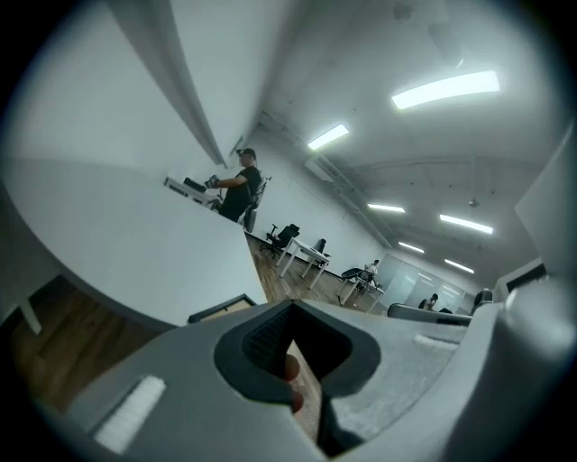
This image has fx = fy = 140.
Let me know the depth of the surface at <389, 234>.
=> 5.45 m, roughly.
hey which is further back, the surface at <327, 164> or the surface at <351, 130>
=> It's the surface at <327, 164>.
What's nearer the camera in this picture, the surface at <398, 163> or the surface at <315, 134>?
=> That would be the surface at <398, 163>.
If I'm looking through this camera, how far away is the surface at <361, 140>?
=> Looks like 2.33 m.
